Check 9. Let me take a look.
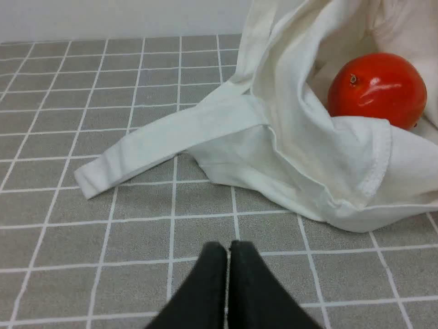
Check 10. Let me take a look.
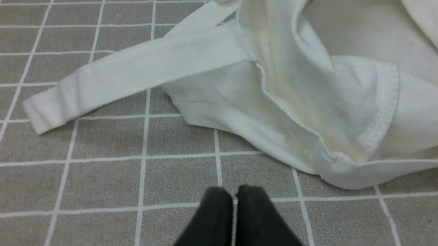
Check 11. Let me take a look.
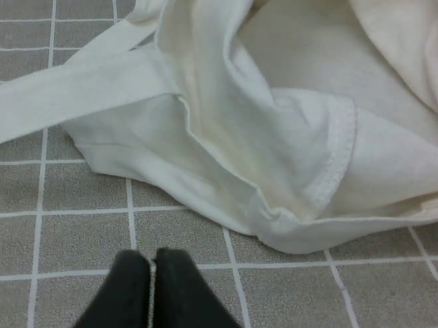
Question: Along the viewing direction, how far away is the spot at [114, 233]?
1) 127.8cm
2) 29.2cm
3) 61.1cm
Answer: 2

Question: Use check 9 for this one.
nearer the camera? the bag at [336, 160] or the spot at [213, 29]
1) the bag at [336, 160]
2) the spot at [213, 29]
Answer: 1

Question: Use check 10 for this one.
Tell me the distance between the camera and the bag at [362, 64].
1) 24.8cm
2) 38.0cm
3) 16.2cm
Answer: 1

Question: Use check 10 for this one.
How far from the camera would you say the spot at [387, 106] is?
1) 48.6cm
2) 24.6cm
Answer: 2

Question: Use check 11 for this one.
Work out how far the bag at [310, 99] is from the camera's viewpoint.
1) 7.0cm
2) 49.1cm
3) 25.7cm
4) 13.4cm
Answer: 3

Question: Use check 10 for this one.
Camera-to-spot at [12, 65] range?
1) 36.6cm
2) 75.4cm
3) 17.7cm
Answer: 1

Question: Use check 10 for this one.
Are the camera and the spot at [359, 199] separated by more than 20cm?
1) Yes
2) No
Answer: 1

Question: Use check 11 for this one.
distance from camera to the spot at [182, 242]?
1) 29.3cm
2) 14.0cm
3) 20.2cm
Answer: 1

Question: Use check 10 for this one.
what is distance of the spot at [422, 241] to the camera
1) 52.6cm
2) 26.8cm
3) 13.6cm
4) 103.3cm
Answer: 2

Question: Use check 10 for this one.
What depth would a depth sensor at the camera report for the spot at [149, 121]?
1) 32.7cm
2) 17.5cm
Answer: 1

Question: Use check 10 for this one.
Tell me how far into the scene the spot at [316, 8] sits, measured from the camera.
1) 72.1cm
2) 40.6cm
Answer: 2

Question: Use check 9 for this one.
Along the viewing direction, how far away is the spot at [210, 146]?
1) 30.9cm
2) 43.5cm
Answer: 1

